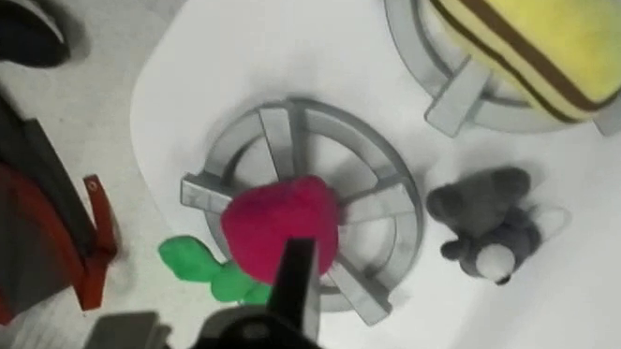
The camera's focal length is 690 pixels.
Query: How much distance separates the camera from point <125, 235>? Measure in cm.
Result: 113.5 centimeters
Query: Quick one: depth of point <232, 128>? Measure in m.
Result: 0.398 meters
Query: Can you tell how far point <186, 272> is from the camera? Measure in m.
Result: 0.401 meters
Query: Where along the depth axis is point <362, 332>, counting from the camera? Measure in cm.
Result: 43.2 centimeters
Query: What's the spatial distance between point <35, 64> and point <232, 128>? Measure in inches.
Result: 27.6 inches
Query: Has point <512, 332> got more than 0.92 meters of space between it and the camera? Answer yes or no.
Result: no
